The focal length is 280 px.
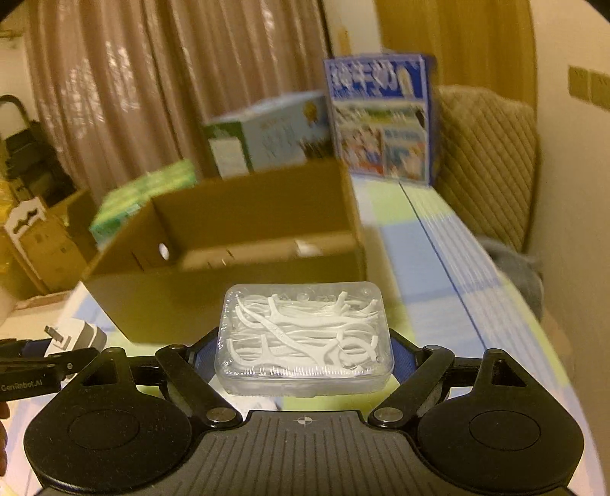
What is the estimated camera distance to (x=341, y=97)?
534 millimetres

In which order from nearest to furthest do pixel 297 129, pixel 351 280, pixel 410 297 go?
1. pixel 351 280
2. pixel 410 297
3. pixel 297 129

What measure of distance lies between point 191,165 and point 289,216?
37.2cm

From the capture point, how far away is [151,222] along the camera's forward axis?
0.426 meters

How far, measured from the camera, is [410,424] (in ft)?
0.183

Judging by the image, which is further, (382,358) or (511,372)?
(382,358)

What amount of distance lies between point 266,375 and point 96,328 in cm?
20.1

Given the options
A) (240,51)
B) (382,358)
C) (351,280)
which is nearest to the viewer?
(382,358)

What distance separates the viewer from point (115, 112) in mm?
1202

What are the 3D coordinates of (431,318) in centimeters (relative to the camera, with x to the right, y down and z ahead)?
(14.8, 6.3, 30.8)

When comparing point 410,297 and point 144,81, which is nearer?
point 410,297

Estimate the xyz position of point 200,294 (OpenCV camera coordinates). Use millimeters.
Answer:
(-104, 30, 270)

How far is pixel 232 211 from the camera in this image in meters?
0.447

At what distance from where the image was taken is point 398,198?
0.533 m

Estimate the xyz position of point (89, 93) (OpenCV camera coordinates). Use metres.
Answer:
(-1.257, -0.998, 1.073)

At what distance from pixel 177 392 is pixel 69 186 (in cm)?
215.6

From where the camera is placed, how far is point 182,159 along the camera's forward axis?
1.407m

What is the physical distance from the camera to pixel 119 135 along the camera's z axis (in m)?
1.290

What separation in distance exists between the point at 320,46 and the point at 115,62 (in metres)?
1.126

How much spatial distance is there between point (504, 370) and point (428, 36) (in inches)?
29.06

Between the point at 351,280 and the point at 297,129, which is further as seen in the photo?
the point at 297,129

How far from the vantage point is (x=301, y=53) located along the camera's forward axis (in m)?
1.156

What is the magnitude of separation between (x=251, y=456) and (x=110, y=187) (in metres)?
1.960
